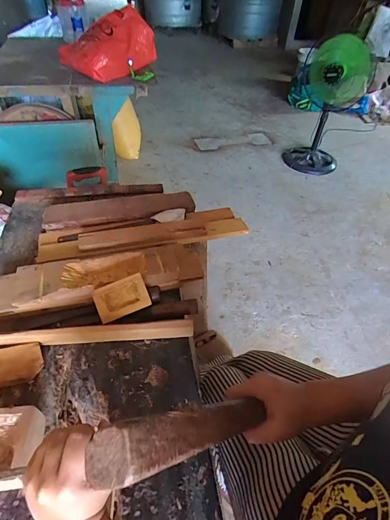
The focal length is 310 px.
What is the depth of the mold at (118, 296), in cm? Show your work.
Endpoints: (96, 308), (146, 288)
Actual size ≈ 10.0 cm
Size in the image = √((146 − 96)² + (308 − 288)²) = 54 px
Distance from the camera = focal length × actual size ÷ size in the image = 310 × 10.0 ÷ 54 = 57.4 cm
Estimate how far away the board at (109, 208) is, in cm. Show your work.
Endpoints: (42, 219), (193, 201)
Actual size ≈ 37.9 cm
Size in the image = √((193 − 42)² + (219 − 201)²) = 152 px
Distance from the camera = focal length × actual size ÷ size in the image = 310 × 37.9 ÷ 152 = 77.3 cm
